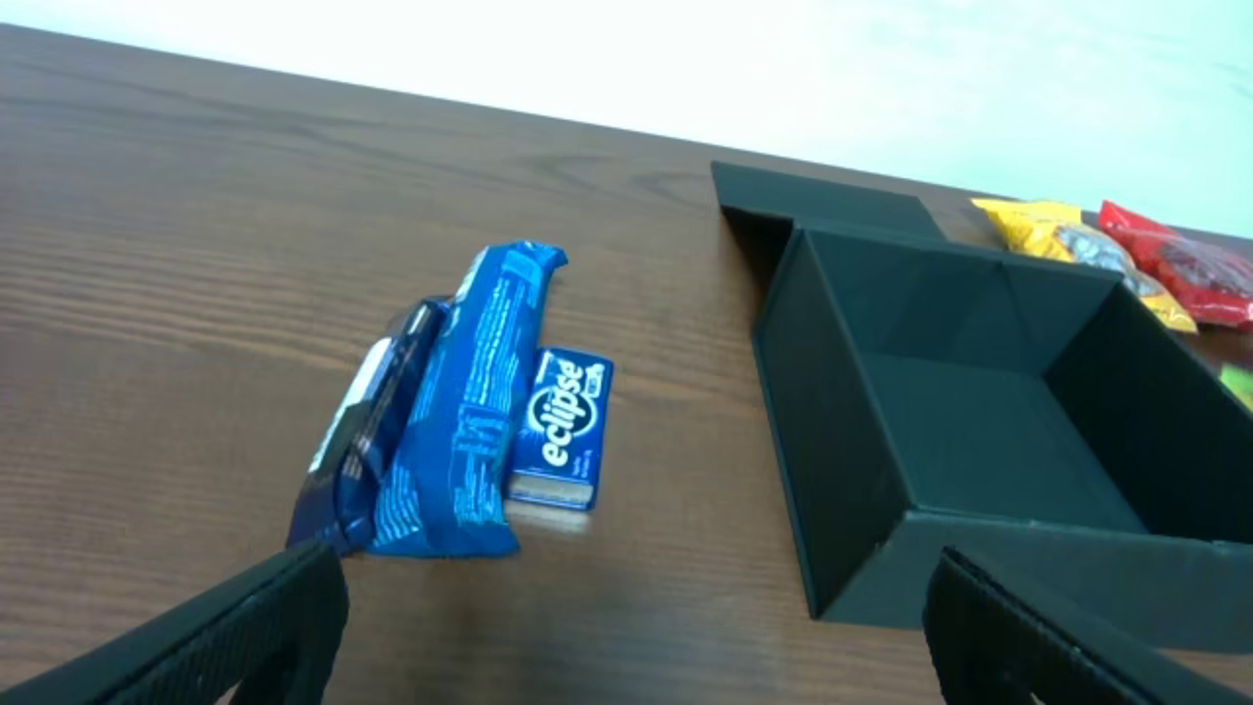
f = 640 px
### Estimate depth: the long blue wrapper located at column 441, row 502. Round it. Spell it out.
Nine inches.

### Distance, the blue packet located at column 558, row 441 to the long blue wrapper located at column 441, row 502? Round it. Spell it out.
Two inches.

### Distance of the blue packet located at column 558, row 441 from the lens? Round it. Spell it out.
Eleven inches.

